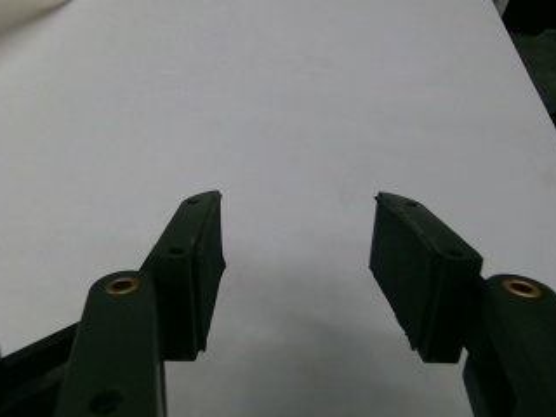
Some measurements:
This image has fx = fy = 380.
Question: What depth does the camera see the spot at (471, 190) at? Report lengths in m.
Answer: Roughly 0.174 m from the viewpoint.

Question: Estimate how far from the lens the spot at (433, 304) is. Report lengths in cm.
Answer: Maybe 7.6 cm.

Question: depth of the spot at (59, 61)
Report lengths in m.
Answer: About 0.240 m from the camera.

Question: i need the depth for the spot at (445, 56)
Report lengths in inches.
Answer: The spot at (445, 56) sits about 9.9 in away.

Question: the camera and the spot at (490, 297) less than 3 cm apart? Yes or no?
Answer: no

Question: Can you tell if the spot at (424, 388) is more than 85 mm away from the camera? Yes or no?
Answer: yes

